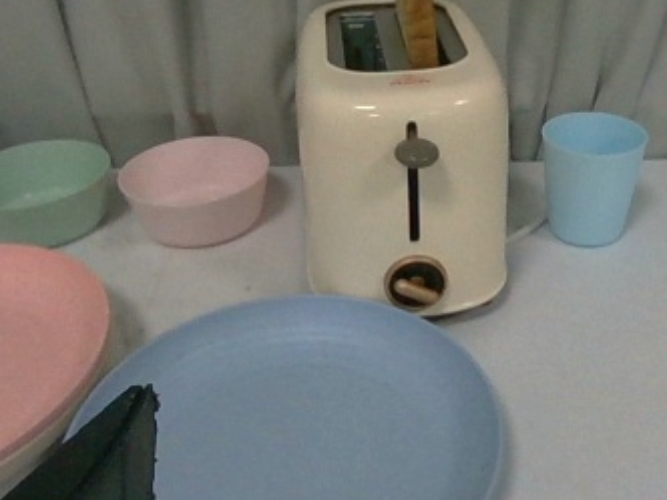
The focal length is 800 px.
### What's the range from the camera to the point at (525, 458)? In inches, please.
Approximately 17 in.

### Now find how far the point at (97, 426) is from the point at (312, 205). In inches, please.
That's roughly 16 in.

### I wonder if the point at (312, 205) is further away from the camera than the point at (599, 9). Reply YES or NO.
NO.

